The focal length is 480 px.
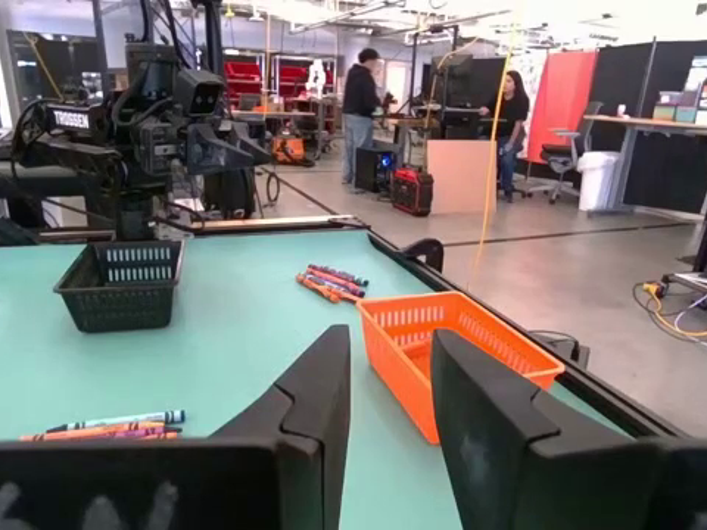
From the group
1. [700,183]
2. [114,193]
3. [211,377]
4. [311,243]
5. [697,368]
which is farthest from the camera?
[700,183]

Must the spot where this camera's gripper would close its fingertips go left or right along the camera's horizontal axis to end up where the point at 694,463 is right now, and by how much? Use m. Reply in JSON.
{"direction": "right", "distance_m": 0.017}

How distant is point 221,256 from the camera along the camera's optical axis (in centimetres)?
66.2

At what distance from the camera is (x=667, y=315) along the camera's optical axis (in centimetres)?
251.4

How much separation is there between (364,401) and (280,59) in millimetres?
4142

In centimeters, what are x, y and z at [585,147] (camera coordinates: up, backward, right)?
(98.4, -402.7, 195.1)

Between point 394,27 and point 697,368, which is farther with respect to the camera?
point 394,27

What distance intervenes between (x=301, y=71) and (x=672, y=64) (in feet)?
9.309

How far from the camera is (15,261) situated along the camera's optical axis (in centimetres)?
58.5

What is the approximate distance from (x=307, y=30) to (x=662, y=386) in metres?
3.646

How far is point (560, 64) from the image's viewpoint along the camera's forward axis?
3977 millimetres

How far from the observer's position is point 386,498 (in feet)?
0.946

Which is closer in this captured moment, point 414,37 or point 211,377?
point 211,377

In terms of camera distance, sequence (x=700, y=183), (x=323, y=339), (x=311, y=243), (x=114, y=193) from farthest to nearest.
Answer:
(x=700, y=183), (x=311, y=243), (x=114, y=193), (x=323, y=339)

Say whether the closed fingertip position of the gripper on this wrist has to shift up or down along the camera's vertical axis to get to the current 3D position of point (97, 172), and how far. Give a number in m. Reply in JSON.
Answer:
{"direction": "up", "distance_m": 0.143}

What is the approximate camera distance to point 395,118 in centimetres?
385.6

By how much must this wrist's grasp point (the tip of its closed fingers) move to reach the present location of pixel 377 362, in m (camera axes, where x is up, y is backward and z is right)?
(-0.064, -0.299, 0.011)

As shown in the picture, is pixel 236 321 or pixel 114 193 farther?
pixel 114 193

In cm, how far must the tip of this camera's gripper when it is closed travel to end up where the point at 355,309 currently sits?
43.3

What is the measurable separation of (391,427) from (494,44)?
417.9 cm

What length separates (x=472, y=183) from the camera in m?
3.903

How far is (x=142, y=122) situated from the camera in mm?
573

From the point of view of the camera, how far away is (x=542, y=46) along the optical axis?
12.769ft

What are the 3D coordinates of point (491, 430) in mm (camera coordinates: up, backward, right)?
(-24, -70, 20)

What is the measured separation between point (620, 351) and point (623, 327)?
27.0cm

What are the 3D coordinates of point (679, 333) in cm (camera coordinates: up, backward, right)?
(-33.6, -233.4, 159.8)

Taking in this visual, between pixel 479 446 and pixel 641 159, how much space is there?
15.565 feet
